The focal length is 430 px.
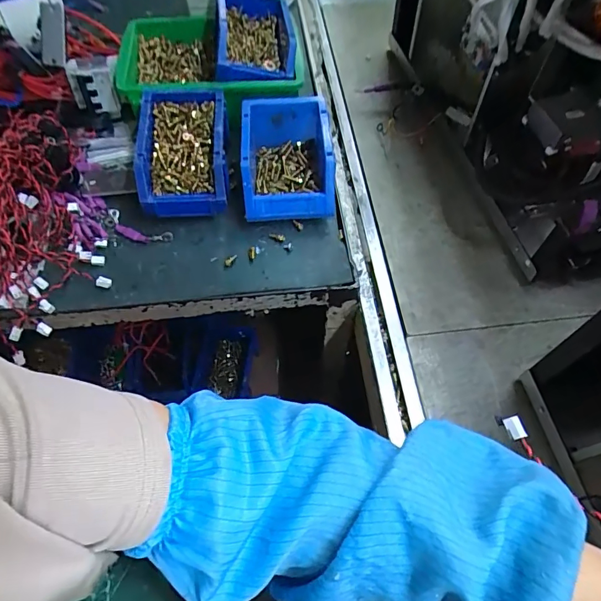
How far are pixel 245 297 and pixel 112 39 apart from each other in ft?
1.468

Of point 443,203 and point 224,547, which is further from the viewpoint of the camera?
point 443,203

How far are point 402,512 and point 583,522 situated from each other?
8.1 centimetres

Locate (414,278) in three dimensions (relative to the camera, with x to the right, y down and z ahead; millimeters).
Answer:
(138, -27, 525)

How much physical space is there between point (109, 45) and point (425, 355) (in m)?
0.620

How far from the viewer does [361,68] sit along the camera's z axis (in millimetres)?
795

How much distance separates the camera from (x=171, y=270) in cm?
51.8

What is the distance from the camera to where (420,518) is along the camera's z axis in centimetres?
20.5

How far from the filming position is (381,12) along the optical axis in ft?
2.490

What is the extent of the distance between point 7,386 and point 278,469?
0.424 ft

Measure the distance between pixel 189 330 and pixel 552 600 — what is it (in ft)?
2.459

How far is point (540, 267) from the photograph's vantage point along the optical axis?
19.44 inches

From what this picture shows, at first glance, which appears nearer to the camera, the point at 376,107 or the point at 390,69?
the point at 376,107

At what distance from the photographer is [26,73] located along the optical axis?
601 mm

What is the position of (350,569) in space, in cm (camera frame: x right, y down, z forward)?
(2.4, 13.2, 21.2)

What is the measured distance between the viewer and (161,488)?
198mm

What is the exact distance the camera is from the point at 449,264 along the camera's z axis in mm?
540

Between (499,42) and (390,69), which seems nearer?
(499,42)

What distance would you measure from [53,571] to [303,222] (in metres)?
0.428

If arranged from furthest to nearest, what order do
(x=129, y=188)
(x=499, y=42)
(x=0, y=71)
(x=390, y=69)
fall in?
(x=390, y=69) > (x=0, y=71) > (x=129, y=188) > (x=499, y=42)

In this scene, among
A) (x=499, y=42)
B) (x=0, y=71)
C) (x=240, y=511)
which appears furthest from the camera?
(x=0, y=71)

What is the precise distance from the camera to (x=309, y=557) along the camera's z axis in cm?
23.2

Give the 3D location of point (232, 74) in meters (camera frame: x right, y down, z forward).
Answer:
(-0.091, -0.305, 0.583)
